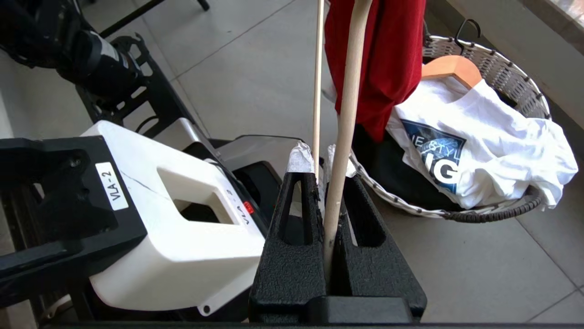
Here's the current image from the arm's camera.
Input: Identify whichever of point (205, 273) and point (216, 156) lies farther from the camera. Use a full sentence.
Output: Of point (205, 273) and point (216, 156), the more remote from the camera is point (216, 156).
Input: Identify whichever of the basket at pixel (492, 64) and point (249, 226) lies farther from the camera. Use a full sentence.
Output: Of the basket at pixel (492, 64) and point (249, 226), the more remote from the camera is the basket at pixel (492, 64).
Input: Identify whichever of point (480, 193) and point (535, 242) lies farther from the camera. Use a full sentence.
Output: Of point (480, 193) and point (535, 242), the more remote from the camera is point (535, 242).
Input: Identify whichever of point (436, 45) and point (207, 143) lies farther from the camera. Use a full sentence.
Output: Of point (436, 45) and point (207, 143), the more remote from the camera is point (436, 45).
Input: Work out how far point (249, 226) is from the basket at pixel (492, 64). No need to be exact. Use a full sentence.
Output: The distance from point (249, 226) to the basket at pixel (492, 64) is 0.55 meters.
Input: how far is point (535, 242) from point (216, 156) in real life
No need to be exact. Use a full sentence.
Output: The distance of point (216, 156) from point (535, 242) is about 0.84 meters.
